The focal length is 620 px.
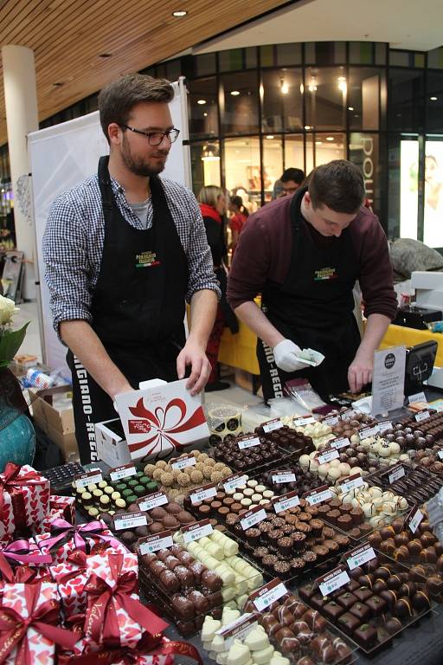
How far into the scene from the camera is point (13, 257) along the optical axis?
12.3m

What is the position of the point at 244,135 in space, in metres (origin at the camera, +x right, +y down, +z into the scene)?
(0.41, -3.56, 11.16)

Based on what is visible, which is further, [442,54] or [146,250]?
[442,54]

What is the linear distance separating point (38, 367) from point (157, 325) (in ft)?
8.80

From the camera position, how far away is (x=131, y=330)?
6.91 ft

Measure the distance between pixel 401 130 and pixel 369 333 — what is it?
1015 centimetres

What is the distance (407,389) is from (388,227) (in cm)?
1015

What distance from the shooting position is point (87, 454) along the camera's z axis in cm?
225

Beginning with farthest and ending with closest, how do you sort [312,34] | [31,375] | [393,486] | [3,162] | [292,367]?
[3,162] → [312,34] → [292,367] → [31,375] → [393,486]

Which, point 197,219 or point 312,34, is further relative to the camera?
point 312,34

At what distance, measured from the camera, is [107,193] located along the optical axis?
2.04m

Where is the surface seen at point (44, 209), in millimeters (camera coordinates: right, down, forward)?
(-1476, -1021, 5145)

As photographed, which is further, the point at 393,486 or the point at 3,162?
the point at 3,162

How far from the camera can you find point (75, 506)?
159 cm

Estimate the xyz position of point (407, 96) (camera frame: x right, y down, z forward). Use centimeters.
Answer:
(354, -447, 1170)

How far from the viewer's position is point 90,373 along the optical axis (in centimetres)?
197

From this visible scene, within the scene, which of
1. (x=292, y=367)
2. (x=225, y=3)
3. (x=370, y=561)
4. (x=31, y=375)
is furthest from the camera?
(x=225, y=3)

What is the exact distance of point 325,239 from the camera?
2.58 m

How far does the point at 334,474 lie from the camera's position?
1719mm

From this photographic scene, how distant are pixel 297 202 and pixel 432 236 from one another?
1093 centimetres

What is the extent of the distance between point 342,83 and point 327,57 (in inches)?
20.9

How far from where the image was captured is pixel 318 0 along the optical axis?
7.89 meters

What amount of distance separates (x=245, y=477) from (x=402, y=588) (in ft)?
1.77
